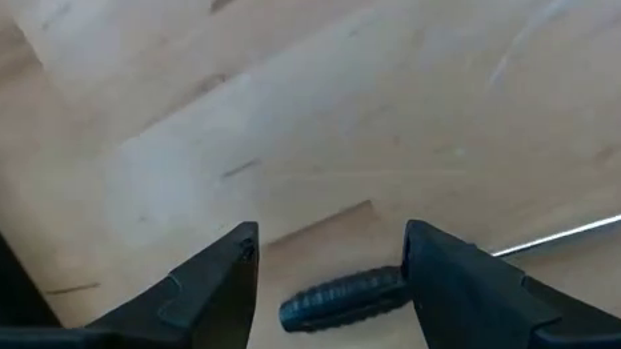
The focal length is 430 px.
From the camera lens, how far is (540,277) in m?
0.113

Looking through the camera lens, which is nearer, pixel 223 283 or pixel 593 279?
pixel 223 283

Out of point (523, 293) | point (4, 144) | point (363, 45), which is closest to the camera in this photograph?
point (523, 293)

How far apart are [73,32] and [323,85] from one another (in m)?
0.068

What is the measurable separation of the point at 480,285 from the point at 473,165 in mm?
42

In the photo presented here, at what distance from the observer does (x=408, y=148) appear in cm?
10.9

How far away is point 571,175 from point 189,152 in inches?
3.79

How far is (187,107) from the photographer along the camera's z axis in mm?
113

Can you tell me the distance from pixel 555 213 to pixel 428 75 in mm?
47

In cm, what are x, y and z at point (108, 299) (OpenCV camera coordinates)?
(-6.3, 3.9, 13.3)

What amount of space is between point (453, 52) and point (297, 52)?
37mm

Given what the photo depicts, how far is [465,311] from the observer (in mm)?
77

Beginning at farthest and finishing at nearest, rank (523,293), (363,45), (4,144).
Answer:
1. (4,144)
2. (363,45)
3. (523,293)

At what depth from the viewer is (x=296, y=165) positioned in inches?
4.47

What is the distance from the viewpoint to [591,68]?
98mm

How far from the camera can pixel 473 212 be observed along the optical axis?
0.110 metres

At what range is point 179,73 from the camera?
0.111 meters

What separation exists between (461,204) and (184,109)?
0.249 ft

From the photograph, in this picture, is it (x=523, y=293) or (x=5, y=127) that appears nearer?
(x=523, y=293)

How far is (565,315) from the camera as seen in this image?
0.205ft

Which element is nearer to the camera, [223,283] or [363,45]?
[223,283]

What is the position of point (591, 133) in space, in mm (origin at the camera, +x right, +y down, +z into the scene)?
(66, -10, 102)

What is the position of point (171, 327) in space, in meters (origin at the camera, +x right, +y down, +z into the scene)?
(-0.018, 0.020, 0.057)
